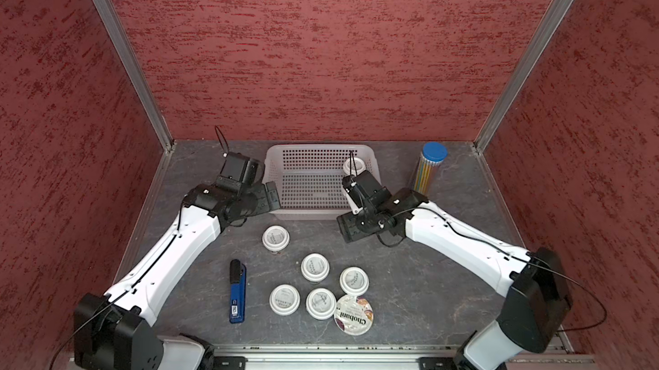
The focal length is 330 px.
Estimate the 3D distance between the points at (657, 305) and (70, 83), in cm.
132.8
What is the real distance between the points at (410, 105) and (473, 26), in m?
0.31
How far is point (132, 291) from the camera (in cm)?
42.9
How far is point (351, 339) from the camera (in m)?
0.81
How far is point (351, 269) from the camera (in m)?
0.85
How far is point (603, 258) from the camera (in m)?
0.75
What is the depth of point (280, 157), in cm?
108.8
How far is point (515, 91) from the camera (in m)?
1.07
